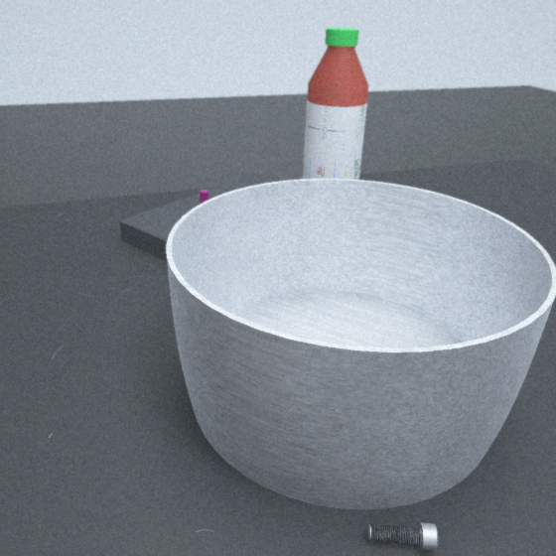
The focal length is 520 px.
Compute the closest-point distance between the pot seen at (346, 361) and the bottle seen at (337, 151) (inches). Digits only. 7.3
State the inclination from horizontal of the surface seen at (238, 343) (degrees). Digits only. 90
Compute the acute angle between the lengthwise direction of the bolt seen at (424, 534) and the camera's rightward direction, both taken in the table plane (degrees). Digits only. 4
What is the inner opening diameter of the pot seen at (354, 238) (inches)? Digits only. 6.6
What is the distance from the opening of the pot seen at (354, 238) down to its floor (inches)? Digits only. 3.1
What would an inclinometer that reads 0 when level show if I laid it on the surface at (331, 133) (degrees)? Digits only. 90
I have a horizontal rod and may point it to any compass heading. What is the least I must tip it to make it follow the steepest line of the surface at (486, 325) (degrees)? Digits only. 84
